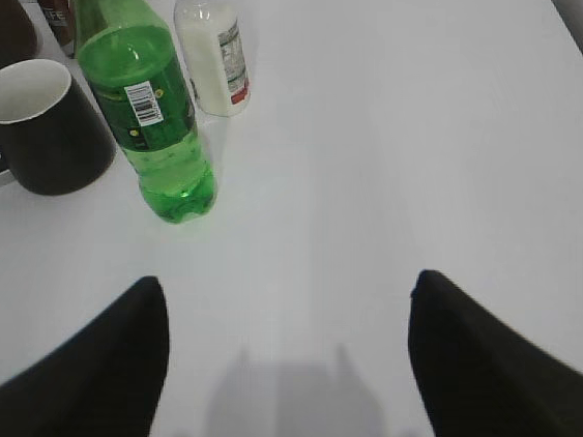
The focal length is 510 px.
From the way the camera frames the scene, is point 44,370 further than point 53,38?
No

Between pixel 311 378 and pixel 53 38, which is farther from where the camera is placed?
pixel 53 38

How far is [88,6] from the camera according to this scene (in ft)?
0.925

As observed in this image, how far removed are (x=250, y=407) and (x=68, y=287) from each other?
0.554 feet

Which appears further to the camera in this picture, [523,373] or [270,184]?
[270,184]

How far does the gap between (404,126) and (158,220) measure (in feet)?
0.758

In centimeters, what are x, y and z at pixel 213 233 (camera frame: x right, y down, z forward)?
(-6.2, 1.2, 40.6)

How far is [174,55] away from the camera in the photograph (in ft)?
1.023

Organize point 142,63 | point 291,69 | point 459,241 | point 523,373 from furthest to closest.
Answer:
point 291,69 → point 459,241 → point 142,63 → point 523,373

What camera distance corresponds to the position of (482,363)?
0.267 ft

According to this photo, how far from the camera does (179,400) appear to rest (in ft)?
1.082

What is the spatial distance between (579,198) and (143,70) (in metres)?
0.336

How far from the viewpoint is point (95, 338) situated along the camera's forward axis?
0.299ft

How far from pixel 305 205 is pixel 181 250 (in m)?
0.105

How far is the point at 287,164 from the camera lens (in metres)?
0.444

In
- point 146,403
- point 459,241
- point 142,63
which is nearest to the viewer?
point 146,403

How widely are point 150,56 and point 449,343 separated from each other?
260 millimetres

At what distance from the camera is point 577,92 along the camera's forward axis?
1.533ft

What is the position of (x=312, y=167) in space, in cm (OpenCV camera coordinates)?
(1.8, -4.5, 43.9)

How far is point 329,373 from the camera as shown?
1.089 ft

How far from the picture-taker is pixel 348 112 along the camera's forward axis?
477 millimetres

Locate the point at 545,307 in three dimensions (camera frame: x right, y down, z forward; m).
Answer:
(0.172, 0.060, 0.348)

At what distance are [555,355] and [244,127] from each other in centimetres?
30.9
